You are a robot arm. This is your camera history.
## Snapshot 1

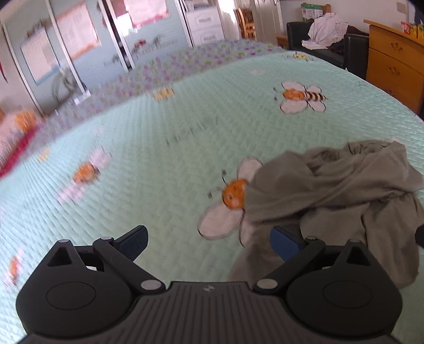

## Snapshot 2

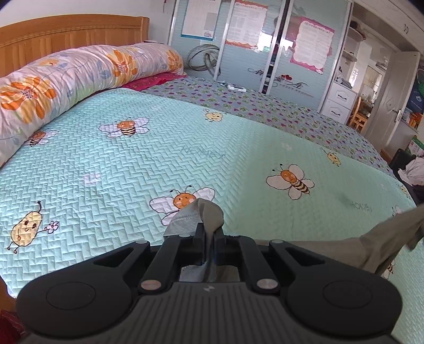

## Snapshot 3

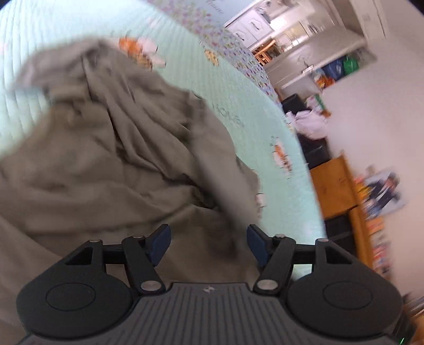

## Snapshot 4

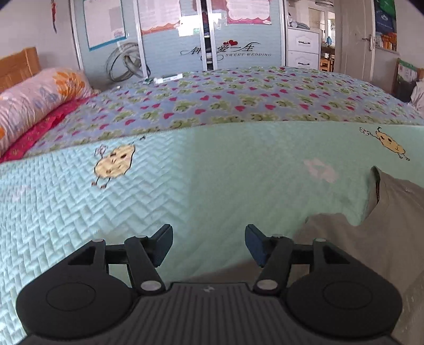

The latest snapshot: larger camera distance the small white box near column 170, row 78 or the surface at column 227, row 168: small white box near column 170, row 78
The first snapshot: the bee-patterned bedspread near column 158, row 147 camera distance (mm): 389
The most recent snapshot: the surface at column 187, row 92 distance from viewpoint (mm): 610
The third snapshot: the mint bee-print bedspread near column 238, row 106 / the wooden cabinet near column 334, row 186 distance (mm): 1127
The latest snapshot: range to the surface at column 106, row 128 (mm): 460
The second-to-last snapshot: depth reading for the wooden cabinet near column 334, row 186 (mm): 1260
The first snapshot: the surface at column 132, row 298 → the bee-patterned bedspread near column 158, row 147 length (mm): 361
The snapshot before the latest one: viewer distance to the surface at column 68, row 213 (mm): 133
